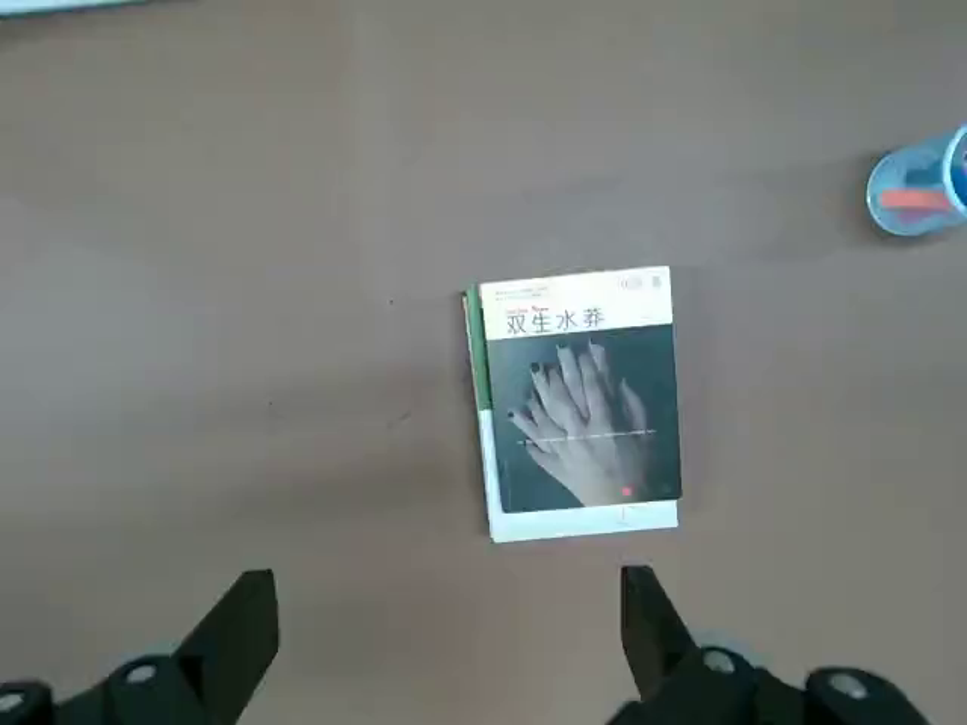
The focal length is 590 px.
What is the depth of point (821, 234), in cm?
56.4
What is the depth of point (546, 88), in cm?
55.2
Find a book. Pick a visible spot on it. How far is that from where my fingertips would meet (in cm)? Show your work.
Where the fingertips would meet: pixel (453, 570), depth: about 15.6 cm
Book: pixel (571, 351), depth: about 51.9 cm
Forward = object depth - fingertip depth = 51.9 - 15.6 = 36.3 cm
Right of the fingertips: about 8.5 cm
Down from the fingertips: about -6.7 cm
Straight-line distance = sqrt(forward^2 + right^2 + down^2) = sqrt(36.3^2 + 8.5^2 + (-6.7)^2) = 37.9 cm
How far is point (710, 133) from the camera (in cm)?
55.6
